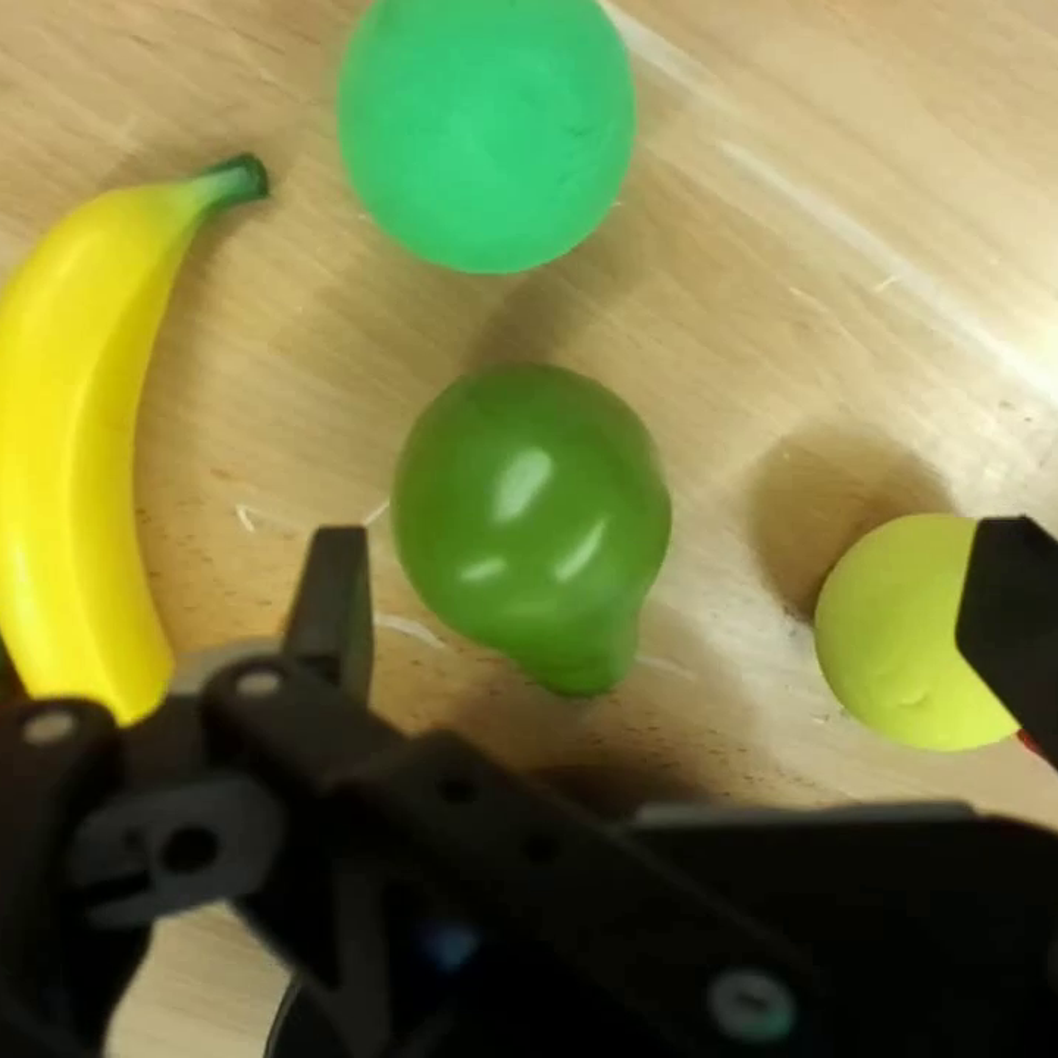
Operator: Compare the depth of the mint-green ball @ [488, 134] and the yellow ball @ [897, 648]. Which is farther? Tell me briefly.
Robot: The yellow ball.
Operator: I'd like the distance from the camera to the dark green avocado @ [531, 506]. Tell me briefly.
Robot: It's about 22 cm away.
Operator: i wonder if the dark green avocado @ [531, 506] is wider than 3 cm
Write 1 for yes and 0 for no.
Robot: 1
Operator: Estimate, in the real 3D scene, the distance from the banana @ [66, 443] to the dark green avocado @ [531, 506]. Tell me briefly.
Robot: I get 10 cm.
